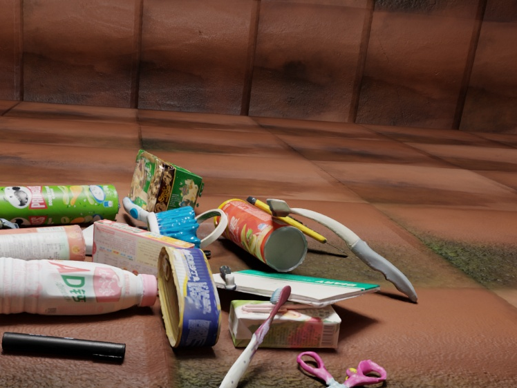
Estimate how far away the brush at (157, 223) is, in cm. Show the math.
Opposite edges: (122, 201), (197, 227)
Real span parallel to the image plane ≈ 13.4 cm
Apparent span = sqrt((197 - 122)^2 + (227 - 201)^2) = 79 px
Focal length ≈ 630 px
Depth = focal length * real span / apparent span = 630 * 13.4 / 79 = 106.9 cm
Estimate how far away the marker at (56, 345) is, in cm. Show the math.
Opposite edges: (2, 341), (125, 353)
Real span parallel to the image plane ≈ 13.3 cm
Apparent span = sqrt((125 - 2)^2 + (353 - 341)^2) = 124 px
Depth = focal length * real span / apparent span = 630 * 13.3 / 124 = 67.6 cm
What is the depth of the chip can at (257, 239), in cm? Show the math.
Opposite edges: (219, 207), (306, 254)
Real span parallel to the image plane ≈ 15.6 cm
Apparent span = sqrt((306 - 219)^2 + (254 - 207)^2) = 99 px
Depth = focal length * real span / apparent span = 630 * 15.6 / 99 = 99.3 cm
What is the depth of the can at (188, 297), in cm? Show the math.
Opposite edges: (184, 247), (193, 347)
Real span parallel to the image plane ≈ 11.7 cm
Apparent span = sqrt((193 - 184)^2 + (347 - 247)^2) = 100 px
Depth = focal length * real span / apparent span = 630 * 11.7 / 100 = 73.7 cm
